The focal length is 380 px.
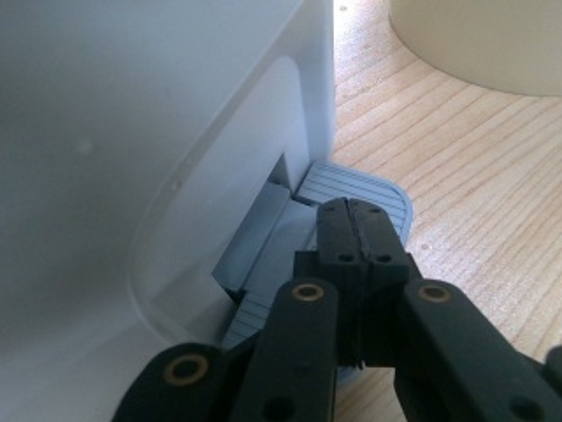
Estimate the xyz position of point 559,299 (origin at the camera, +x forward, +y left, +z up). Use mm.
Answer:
(111, -86, -28)

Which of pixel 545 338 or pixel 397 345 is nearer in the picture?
pixel 397 345

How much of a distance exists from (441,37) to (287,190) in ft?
0.339

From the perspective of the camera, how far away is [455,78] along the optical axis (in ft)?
0.552

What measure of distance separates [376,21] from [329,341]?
194 millimetres

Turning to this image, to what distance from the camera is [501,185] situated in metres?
0.135

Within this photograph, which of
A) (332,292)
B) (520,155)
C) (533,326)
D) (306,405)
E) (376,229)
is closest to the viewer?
(306,405)

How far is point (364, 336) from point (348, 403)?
28 mm

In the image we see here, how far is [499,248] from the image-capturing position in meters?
0.123

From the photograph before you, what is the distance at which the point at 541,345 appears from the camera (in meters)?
0.105

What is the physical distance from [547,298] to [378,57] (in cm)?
13.1

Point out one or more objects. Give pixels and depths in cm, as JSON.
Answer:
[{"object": "grey foot pedal", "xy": [355, 187], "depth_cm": 12.6}]

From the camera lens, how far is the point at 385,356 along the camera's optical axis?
3.04 inches

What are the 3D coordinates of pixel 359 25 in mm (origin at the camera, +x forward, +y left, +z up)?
(201, -42, 99)

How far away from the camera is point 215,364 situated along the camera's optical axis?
56mm

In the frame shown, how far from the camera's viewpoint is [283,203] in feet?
0.399

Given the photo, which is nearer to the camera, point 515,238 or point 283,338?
point 283,338

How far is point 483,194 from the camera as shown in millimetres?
135
